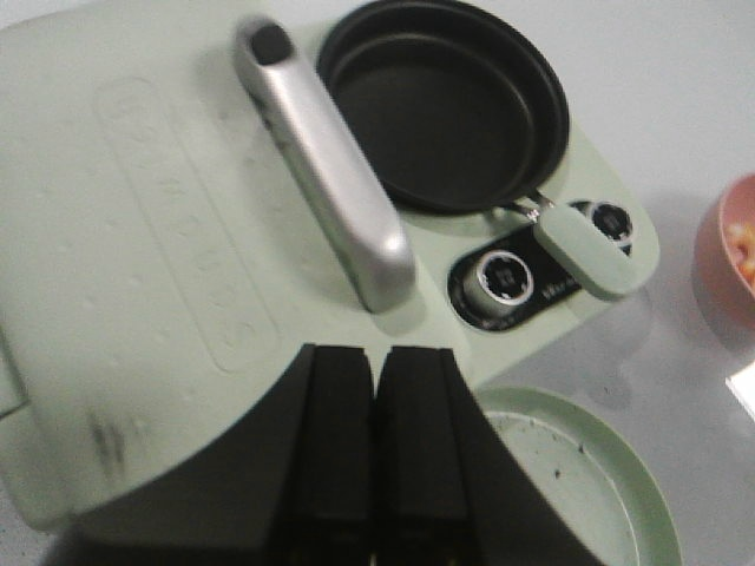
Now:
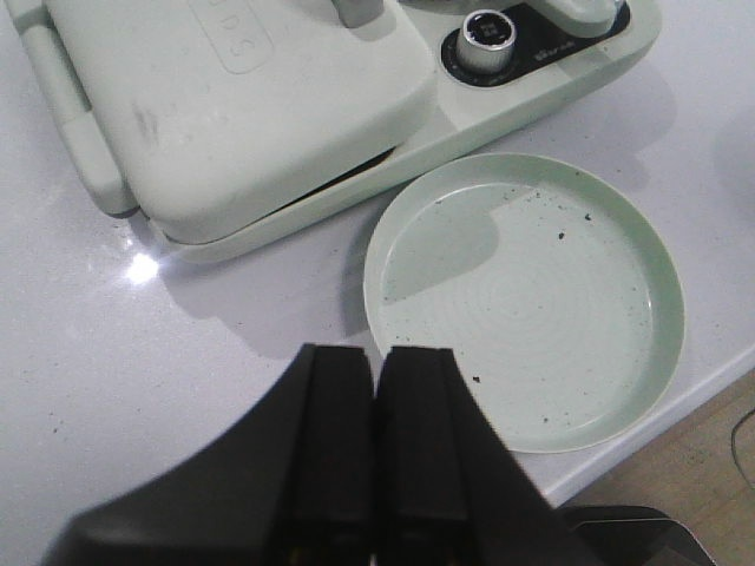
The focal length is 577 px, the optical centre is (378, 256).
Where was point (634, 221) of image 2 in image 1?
[629, 464]
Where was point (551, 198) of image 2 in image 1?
[545, 427]
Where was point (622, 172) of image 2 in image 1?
[608, 390]
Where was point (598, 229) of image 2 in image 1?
[592, 464]
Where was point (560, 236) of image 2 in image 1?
[557, 474]
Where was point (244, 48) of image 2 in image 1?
[242, 336]
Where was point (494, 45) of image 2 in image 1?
[513, 299]
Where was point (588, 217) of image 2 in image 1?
[581, 449]
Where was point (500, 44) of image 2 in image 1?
[518, 298]
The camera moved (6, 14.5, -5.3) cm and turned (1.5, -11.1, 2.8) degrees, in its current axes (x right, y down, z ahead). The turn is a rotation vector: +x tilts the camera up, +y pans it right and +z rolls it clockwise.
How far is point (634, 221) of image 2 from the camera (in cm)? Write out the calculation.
In image 1: (629, 464)
Lens distortion: small
Without the rotation = (629, 464) rotated by (-1.5, 11.1, -2.8) degrees = (792, 490)
Shift in y = 490 - 221 = 269 px
Pixels from centre = 490 - 256 = 234 px
Depth = (focal length * move down - pixels from centre * move ahead) / shift = (577 * 14.5 - 234 * (-5.3)) / 269 = (8366.5 - (-1240.2)) / 269 = 9606.7 / 269 = 35.7 cm
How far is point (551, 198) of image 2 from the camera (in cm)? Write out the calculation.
In image 1: (545, 427)
Lens distortion: small
Without the rotation = (545, 427) rotated by (-1.5, 11.1, -2.8) degrees = (687, 446)
Shift in y = 446 - 198 = 248 px
Pixels from centre = 446 - 256 = 190 px
Depth = (focal length * move down - pixels from centre * move ahead) / shift = (577 * 14.5 - 190 * (-5.3)) / 248 = (8366.5 - (-1007)) / 248 = 9373.5 / 248 = 37.8 cm
